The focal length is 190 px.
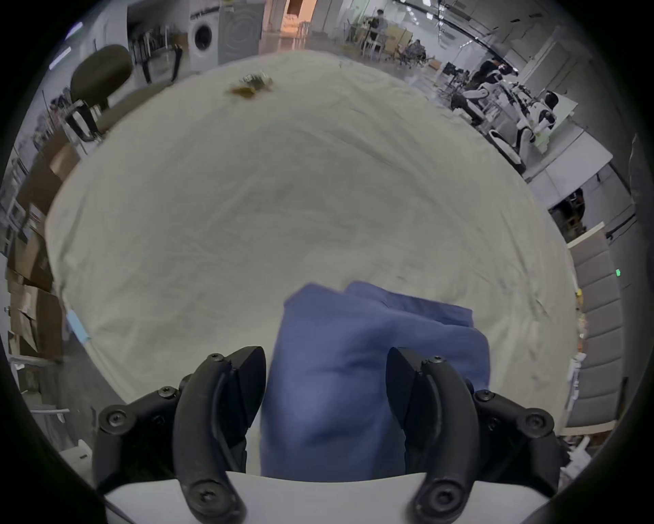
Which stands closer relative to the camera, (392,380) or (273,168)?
(392,380)

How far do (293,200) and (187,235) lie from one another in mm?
111

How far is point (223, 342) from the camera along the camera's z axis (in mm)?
131

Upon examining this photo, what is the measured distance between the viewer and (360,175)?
0.220 m

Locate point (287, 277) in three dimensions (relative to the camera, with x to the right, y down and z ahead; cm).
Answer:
(-3.3, 1.2, 16.1)

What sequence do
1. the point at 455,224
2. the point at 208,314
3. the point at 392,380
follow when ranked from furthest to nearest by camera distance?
the point at 455,224
the point at 208,314
the point at 392,380

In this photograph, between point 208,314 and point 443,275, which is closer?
point 208,314

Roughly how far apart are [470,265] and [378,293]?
0.501ft

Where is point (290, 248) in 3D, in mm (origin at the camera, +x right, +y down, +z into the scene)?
(-32, -12, 170)

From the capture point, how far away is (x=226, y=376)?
0.062 m

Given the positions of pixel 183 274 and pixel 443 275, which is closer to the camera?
pixel 183 274

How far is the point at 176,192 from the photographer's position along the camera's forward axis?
164 millimetres

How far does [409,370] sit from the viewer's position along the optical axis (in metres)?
0.076

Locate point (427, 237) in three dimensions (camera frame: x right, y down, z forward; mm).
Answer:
(118, -30, 210)

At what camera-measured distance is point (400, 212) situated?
0.700 feet

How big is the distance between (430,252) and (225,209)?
0.224 m

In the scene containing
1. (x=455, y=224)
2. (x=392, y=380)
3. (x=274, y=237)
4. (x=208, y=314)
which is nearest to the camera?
(x=392, y=380)

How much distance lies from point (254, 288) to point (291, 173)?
0.428 ft

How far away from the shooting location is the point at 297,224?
0.179m

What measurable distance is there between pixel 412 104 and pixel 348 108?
0.282 meters

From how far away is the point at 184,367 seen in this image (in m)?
0.116

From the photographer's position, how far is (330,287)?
16.5cm

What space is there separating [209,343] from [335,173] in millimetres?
215
